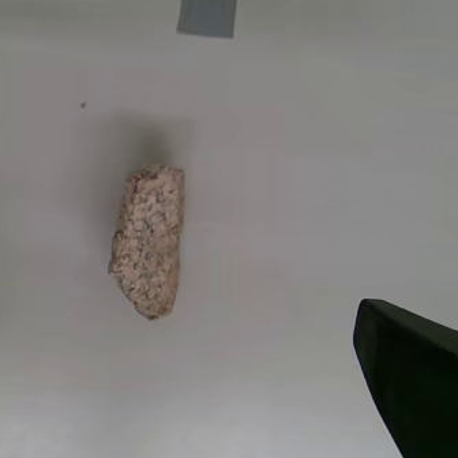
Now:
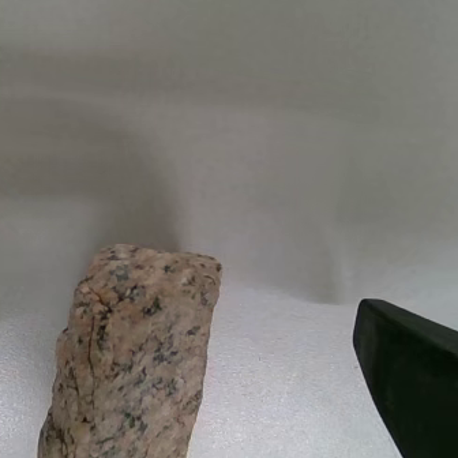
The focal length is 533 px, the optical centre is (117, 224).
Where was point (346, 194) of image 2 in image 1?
[254, 152]
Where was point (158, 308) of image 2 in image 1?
[156, 177]
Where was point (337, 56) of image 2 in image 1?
[243, 87]
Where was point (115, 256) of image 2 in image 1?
[140, 167]
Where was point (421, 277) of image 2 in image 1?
[298, 194]
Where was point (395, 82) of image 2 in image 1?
[273, 98]
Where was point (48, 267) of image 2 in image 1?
[111, 189]
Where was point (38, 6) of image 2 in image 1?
[107, 70]
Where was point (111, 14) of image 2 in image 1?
[138, 72]
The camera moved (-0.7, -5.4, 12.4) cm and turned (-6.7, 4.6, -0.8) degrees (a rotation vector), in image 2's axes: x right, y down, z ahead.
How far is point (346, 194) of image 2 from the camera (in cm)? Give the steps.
Match in image 1: (254, 152)
Lens distortion: small
With the camera's turn undone = (254, 152) rotated by (6.7, -4.6, 0.8) degrees = (213, 91)
Shift in x = 213 - 346 = -133 px
Pixels from centre = 213 - 117 = 96 px
Depth = (focal length * move right - pixels from centre * move ahead) / shift = (533 * (-0.7) - 96 * 12.4) / (-133) = (-373.1 - 1190.4) / (-133) = -1563.5 / (-133) = 11.8 cm
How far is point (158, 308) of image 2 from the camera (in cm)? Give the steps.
Match in image 1: (156, 177)
Lens distortion: small
With the camera's turn undone = (156, 177) rotated by (6.7, -4.6, 0.8) degrees = (114, 114)
Shift in y = 114 - 308 = -194 px
Pixels from centre = 114 - 224 = -110 px
Depth = (focal length * move down - pixels from centre * move ahead) / shift = (533 * (-5.4) - (-110) * 12.4) / (-194) = (-2878.2 - (-1364)) / (-194) = -1514.2 / (-194) = 7.8 cm
